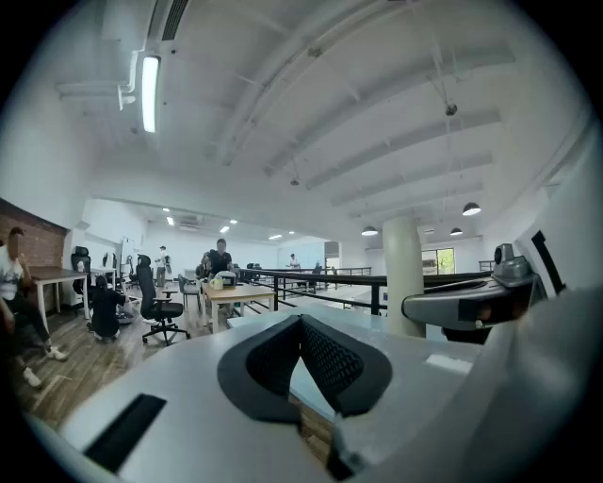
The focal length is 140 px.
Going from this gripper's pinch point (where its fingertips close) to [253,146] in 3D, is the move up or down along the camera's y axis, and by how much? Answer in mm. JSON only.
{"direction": "up", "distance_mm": 2019}

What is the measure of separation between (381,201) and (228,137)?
458.0 centimetres

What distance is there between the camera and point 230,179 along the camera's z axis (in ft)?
9.401

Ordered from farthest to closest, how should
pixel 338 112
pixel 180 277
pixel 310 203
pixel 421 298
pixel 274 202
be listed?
1. pixel 310 203
2. pixel 274 202
3. pixel 180 277
4. pixel 338 112
5. pixel 421 298

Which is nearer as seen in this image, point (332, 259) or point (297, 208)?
point (297, 208)

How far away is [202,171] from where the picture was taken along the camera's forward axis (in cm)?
245.5

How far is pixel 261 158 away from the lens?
2856mm

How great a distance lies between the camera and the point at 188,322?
6.308 ft

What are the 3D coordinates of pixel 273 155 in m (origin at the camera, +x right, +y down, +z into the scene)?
(-0.562, -1.936, 2.812)

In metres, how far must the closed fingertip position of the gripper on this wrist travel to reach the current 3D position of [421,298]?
0.117

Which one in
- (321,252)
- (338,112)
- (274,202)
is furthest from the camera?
(321,252)

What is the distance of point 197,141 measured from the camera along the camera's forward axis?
2.009 m

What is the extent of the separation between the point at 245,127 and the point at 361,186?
3351mm

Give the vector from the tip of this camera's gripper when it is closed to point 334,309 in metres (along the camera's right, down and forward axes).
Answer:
(0.268, 0.464, 0.916)

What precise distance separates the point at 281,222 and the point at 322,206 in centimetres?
175.5

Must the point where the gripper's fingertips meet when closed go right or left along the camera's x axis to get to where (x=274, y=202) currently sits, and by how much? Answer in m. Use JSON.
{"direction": "left", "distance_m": 0.653}

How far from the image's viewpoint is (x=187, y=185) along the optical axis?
89.96 inches

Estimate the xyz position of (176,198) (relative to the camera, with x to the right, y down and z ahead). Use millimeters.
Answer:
(-2335, -852, 2152)

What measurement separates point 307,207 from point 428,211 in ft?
14.157

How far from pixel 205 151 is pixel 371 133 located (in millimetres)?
3335

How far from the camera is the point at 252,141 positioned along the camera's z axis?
2372mm

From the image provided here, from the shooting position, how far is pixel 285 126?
2113 millimetres

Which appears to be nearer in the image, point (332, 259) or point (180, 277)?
point (180, 277)

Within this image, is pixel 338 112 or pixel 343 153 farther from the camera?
pixel 343 153

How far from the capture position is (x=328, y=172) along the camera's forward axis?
346.4 centimetres

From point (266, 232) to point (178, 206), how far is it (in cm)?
339.1

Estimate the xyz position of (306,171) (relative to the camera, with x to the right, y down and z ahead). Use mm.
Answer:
(191, -1863, 3443)
